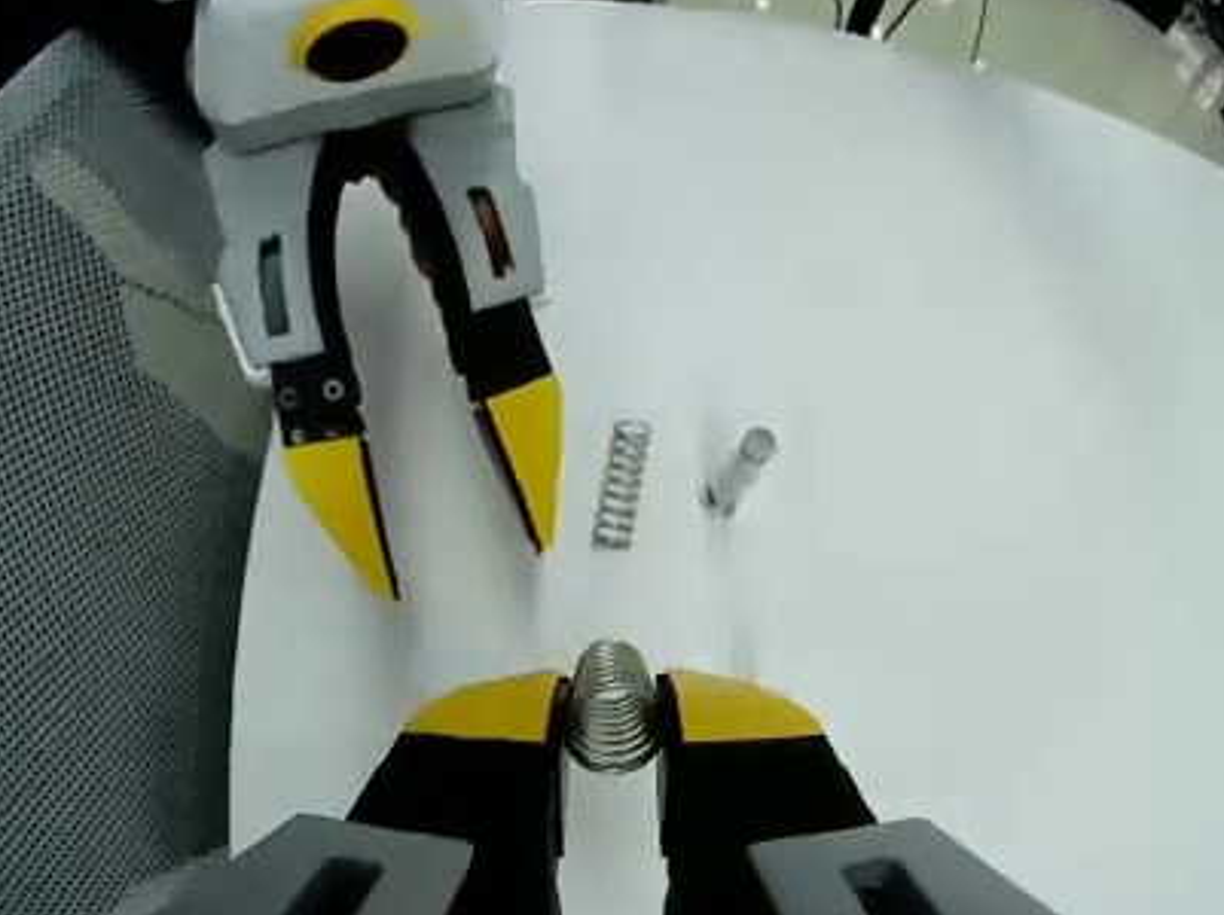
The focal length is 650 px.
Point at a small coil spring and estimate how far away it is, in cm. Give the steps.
Location: (621, 483)
Opposite edges: (611, 548), (632, 422)
Span in the image = √((632 - 611)² + (548 - 422)²) = 128 px
True span ≈ 5.2 cm
Depth = focal length × true span / span in the image = 650 × 5.2 / 128 = 26.4 cm
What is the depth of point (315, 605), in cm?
22.8
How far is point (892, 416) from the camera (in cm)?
28.0
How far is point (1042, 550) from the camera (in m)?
0.251
